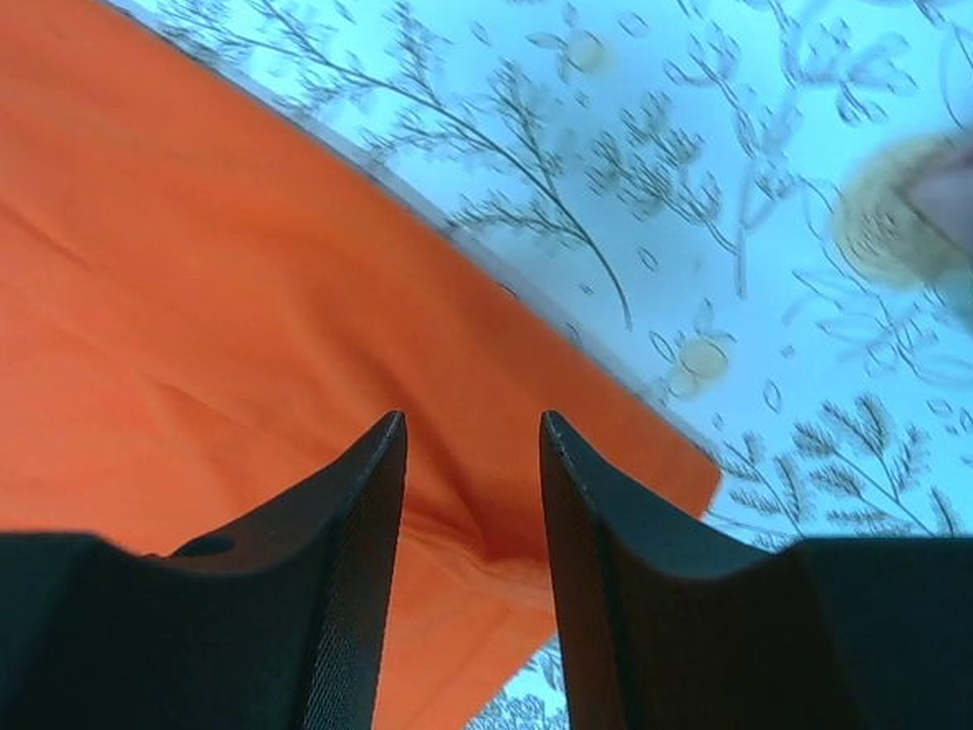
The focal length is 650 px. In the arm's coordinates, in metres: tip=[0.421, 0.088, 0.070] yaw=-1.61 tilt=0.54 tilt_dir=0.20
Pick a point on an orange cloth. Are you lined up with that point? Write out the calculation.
Orange cloth: at (191, 303)
Going straight down, the gripper lands at: (499, 340)
Offset right in the image ≈ -0.102 m
Offset up in the image ≈ 0.008 m
Image right, in the arm's axes = (cos(yaw), sin(yaw)) = (cos(-1.61), sin(-1.61)) = (-0.039, -0.999)
Image up, in the arm's axes = (-sin(yaw), cos(yaw)) = (0.999, -0.039)
Move = offset right × image right + offset up × image up = -0.102 × (-0.039, -0.999) + 0.008 × (0.999, -0.039) = (0.012, 0.102) m
Target = tip + move = (0.421, 0.088) + (0.012, 0.102) = (0.433, 0.190) m
Distance to move = √(0.012² + 0.102²) = 0.103 m
Lined up (within 0.02 m)? 0.103 ≥ 0.02, so no
